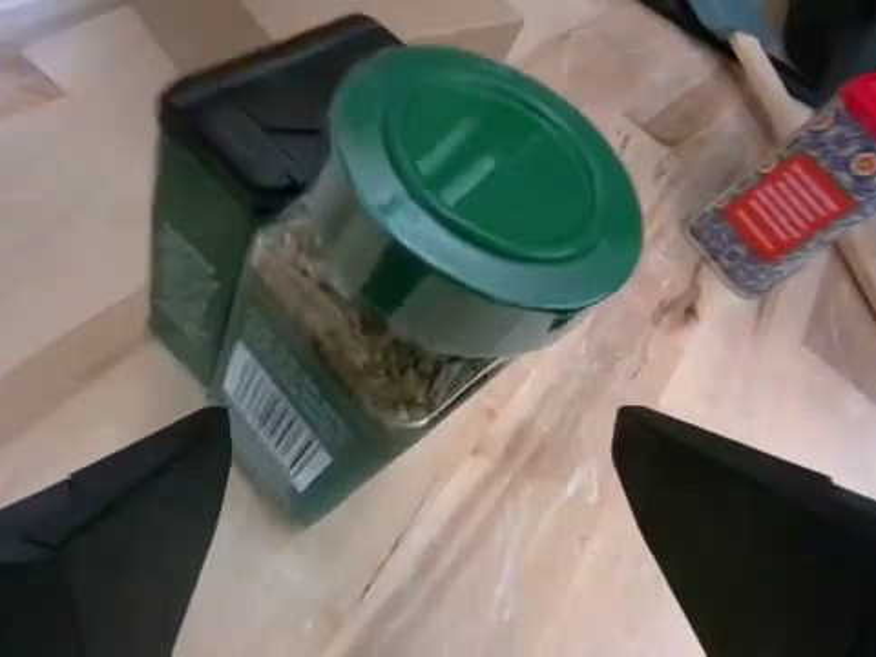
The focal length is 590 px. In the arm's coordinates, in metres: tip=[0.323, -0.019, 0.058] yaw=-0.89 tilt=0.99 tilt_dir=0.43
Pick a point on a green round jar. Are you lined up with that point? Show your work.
Green round jar: pixel (471, 208)
Going straight down, the gripper lands at: (408, 439)
Gap right in the picture ≈ -0.011 m, ignoring height (the point only appears right of the landing spot because of the viewpoint)
Gap up in the picture ≈ 0.013 m
Picture right, in the arm's axes = (cos(yaw), sin(yaw)) = (cos(-0.89), sin(-0.89)) = (0.629, -0.777)
Picture up, in the arm's axes = (-sin(yaw), cos(yaw)) = (0.777, 0.629)
Move = gap right * picture right + gap up * picture up = -0.011 * (0.629, -0.777) + 0.013 * (0.777, 0.629) = (0.003, 0.017) m
Goal = tip + move = (0.323, -0.019) + (0.003, 0.017) = (0.326, -0.002) m
Length of the move = sqrt(0.003^2 + 0.017^2) = 0.017 m
Lined up (within 0.02 m)? 0.017 < 0.02, so yes
